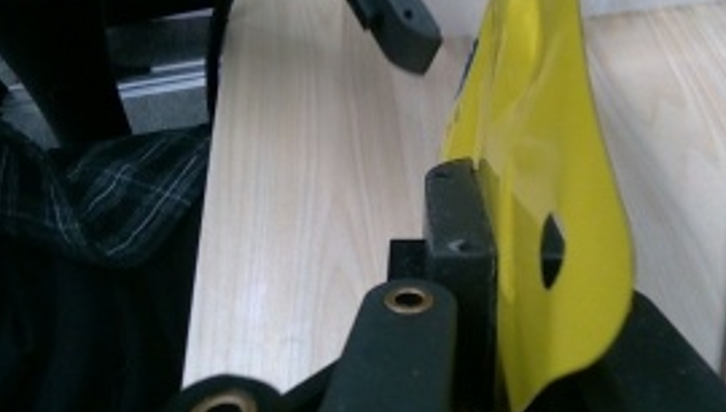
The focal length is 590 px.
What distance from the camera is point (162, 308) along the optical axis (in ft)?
1.209

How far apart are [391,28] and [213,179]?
0.588ft

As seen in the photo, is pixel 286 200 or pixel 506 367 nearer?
pixel 506 367

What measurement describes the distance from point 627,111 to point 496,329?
0.858ft

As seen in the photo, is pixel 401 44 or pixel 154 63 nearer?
pixel 401 44

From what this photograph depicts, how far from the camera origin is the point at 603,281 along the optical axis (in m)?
0.060

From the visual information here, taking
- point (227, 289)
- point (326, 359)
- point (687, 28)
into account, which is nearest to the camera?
point (326, 359)

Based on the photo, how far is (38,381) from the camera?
1.042ft

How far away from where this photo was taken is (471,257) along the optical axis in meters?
0.073

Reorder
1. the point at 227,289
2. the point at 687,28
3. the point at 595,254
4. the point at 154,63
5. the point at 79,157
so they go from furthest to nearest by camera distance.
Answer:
the point at 154,63, the point at 79,157, the point at 687,28, the point at 227,289, the point at 595,254

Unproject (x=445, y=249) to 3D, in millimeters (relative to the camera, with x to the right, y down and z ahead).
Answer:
(11, 5, 74)

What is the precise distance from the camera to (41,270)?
34.6cm

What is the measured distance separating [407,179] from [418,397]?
0.805ft

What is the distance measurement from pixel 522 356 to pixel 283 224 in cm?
23.2

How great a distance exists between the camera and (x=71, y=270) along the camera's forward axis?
35.0 cm

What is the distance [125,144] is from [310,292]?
0.796ft

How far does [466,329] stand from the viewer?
0.076 m

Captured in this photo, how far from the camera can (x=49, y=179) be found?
329mm

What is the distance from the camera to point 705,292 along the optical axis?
0.236m

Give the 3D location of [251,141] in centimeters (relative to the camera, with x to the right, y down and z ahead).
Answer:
(-6.2, -3.7, 33.2)

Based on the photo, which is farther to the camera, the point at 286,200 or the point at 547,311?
the point at 286,200

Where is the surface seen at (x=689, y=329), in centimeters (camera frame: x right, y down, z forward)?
(13.2, 5.0, 22.9)

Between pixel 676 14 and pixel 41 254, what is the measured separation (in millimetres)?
398
